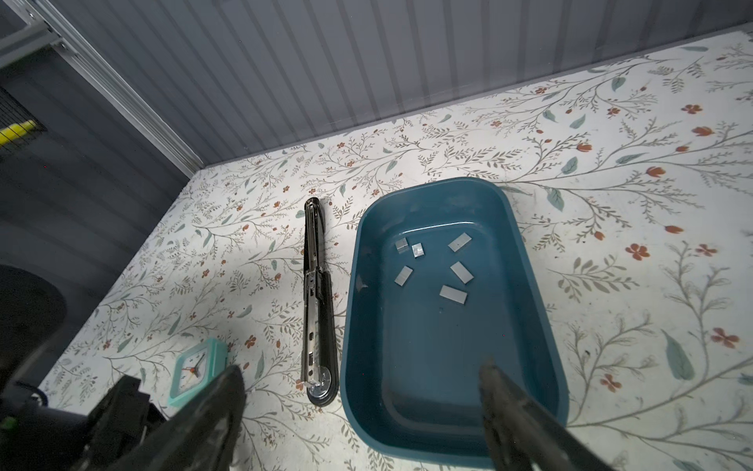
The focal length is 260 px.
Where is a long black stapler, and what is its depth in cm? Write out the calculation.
Location: (316, 302)
Endpoints: (312, 198), (321, 405)
Span in the image = √((321 − 312)² + (405 − 198)²) = 207 px
Real span ≈ 28.4 cm
Depth = focal length × real span / span in the image = 260 × 28.4 / 207 = 35.7 cm
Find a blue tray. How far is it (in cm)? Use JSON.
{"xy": [354, 293], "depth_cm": 27.2}
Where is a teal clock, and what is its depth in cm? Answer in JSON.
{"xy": [195, 372], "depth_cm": 33.6}
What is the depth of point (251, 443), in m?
0.287
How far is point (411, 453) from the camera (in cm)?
18.1
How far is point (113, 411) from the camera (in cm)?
18.3
